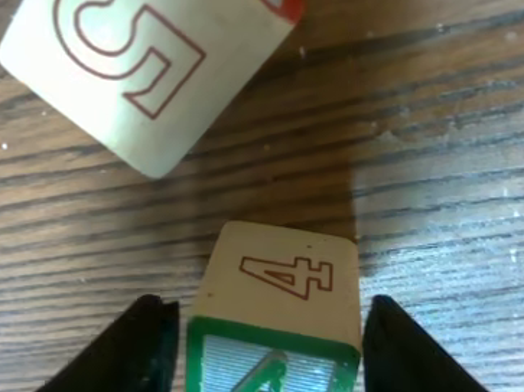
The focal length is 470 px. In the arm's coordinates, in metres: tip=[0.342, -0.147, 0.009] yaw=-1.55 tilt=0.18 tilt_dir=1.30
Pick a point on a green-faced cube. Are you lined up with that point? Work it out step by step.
Green-faced cube: at (276, 319)
Where the gripper would land: (249, 322)
Error right in the image ≈ 0.006 m
Error up in the image ≈ 0.011 m
Image right, in the arm's axes = (cos(yaw), sin(yaw)) = (cos(-1.55), sin(-1.55)) = (0.021, -1.000)
Image up, in the arm's axes = (-sin(yaw), cos(yaw)) = (1.000, 0.021)
Move = error right × image right + error up × image up = 0.006 × (0.021, -1.000) + 0.011 × (1.000, 0.021) = (0.011, -0.006) m
Goal = tip + move = (0.342, -0.147) + (0.011, -0.006) = (0.353, -0.153) m
Length of the move = √(0.011² + (-0.006)²) = 0.013 m
Lined up (within 0.02 m)? 0.013 < 0.02, so yes
